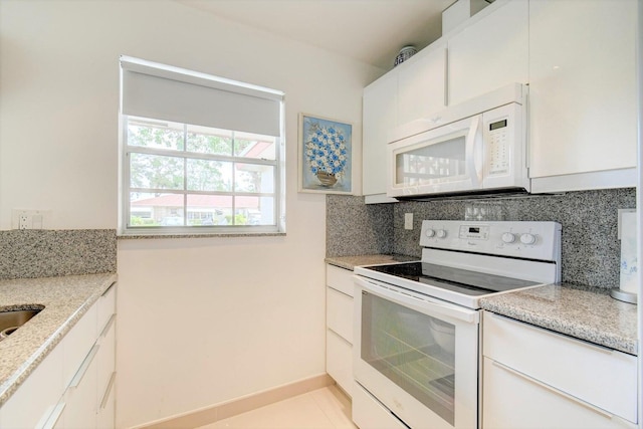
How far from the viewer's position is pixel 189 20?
1697 mm

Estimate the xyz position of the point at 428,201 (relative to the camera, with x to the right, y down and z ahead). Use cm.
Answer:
(76, -9, 199)

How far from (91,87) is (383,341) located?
203cm

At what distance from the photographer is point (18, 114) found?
1.35 m

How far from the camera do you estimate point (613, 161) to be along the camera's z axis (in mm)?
990

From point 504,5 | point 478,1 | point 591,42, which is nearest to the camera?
point 591,42

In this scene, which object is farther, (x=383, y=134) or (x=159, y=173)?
(x=383, y=134)

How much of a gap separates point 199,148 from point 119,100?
1.52ft

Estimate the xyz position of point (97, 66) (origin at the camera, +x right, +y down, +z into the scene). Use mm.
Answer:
(-1184, -782, 1493)

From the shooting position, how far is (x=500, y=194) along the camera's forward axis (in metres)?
1.41

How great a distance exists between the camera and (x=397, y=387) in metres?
1.37

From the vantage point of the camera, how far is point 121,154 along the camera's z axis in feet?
5.22

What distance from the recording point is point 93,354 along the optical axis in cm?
109

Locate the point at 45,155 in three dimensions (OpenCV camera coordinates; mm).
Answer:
(-1369, -294, 1399)

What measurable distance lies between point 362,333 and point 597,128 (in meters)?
1.40

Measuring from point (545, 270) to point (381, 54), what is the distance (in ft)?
5.97

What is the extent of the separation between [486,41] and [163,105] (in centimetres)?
176

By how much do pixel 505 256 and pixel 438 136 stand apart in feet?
2.37

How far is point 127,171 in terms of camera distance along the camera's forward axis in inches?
63.8

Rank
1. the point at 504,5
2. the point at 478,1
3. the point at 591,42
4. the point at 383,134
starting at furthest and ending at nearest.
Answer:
the point at 383,134 → the point at 478,1 → the point at 504,5 → the point at 591,42

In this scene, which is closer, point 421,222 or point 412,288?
point 412,288

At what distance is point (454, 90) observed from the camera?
1.51 meters

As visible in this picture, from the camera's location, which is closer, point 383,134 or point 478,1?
point 478,1
